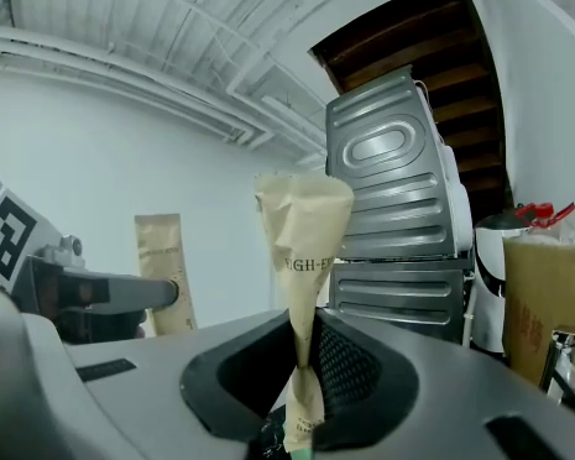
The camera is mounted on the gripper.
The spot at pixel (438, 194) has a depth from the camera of 48.9 centimeters.
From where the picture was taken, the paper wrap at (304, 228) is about 8.4 centimeters away.
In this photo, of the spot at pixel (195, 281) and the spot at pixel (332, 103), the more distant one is the spot at pixel (195, 281).
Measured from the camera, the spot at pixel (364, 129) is 69.9 centimeters away.
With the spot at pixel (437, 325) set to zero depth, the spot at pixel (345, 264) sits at 27.0 centimeters.
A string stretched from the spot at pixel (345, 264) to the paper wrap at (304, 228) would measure 69.4 centimeters.
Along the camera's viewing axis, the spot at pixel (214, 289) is 192.0 centimeters out.
